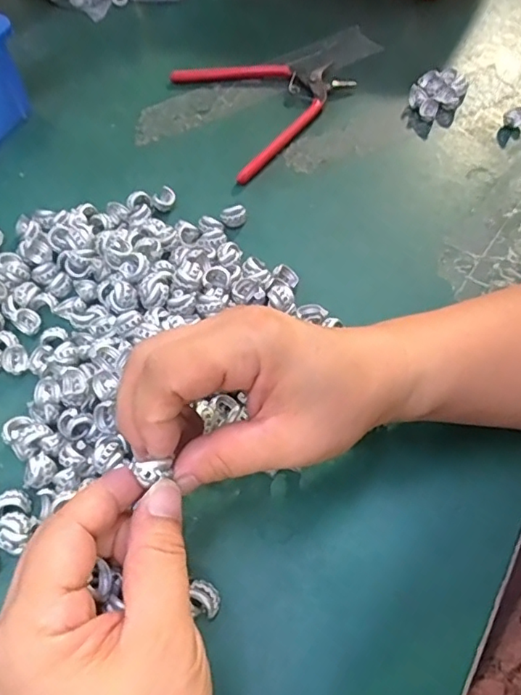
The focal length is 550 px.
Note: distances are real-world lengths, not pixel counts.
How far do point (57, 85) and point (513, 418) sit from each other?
0.443 metres

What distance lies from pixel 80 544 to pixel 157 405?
5.3 centimetres

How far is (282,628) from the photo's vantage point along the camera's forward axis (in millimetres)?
252

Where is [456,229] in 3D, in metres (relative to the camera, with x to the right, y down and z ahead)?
(0.133, -0.080, 0.370)

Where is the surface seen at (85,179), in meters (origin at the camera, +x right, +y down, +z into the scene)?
(-0.131, -0.126, 0.409)

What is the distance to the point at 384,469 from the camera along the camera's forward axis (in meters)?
0.289

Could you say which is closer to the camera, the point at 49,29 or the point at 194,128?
the point at 194,128

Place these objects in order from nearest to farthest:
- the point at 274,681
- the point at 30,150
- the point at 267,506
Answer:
1. the point at 274,681
2. the point at 267,506
3. the point at 30,150

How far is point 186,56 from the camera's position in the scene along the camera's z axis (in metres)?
0.489

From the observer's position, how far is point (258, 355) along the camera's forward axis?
7.92 inches

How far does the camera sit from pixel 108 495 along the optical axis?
7.80 inches

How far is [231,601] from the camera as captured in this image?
0.847 feet

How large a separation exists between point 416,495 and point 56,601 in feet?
0.599

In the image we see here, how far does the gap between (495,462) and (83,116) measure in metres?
0.402

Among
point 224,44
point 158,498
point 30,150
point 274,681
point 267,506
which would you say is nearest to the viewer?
point 158,498

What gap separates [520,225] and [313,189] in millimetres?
144

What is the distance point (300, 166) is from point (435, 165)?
98mm

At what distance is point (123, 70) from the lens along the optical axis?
481 millimetres

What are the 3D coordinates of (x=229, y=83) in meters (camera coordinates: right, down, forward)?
(-0.026, -0.221, 0.457)

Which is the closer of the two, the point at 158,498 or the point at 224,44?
the point at 158,498

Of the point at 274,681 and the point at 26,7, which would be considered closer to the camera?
the point at 274,681

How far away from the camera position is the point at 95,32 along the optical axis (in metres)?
0.507

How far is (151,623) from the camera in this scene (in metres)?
0.175
